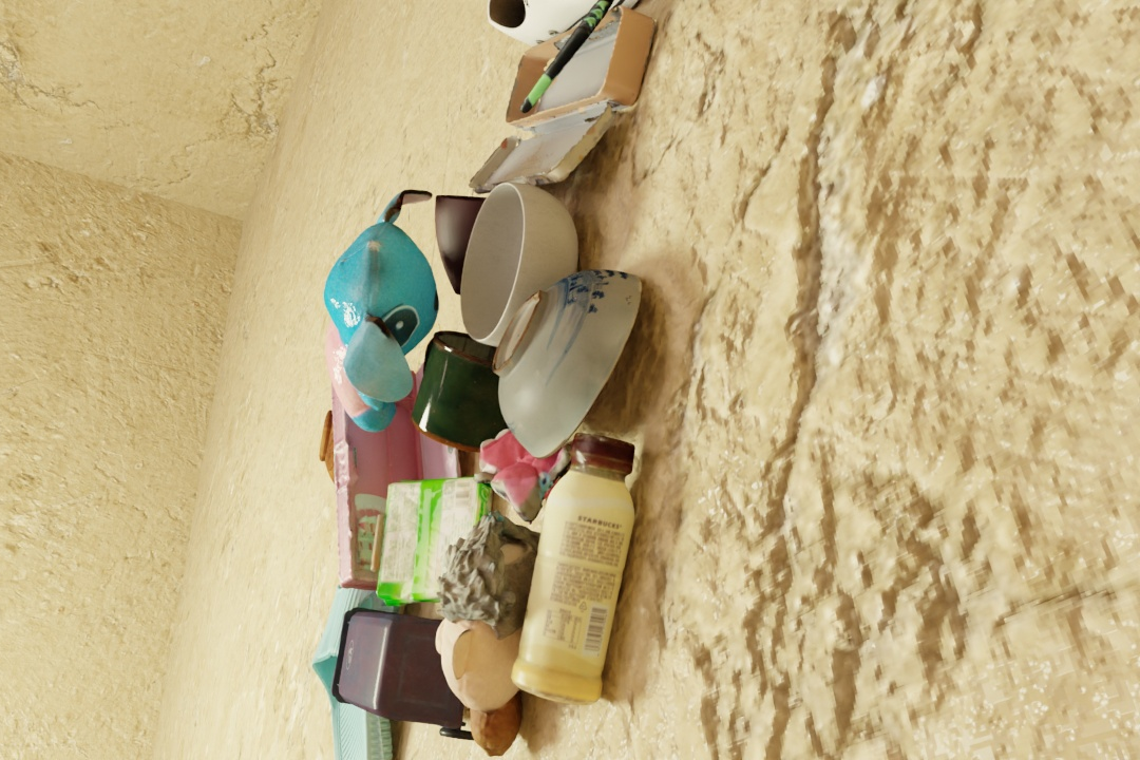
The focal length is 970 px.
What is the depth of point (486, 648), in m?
0.628
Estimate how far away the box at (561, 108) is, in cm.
83.7
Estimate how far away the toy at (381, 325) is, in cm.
85.9
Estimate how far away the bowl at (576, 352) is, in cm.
67.7
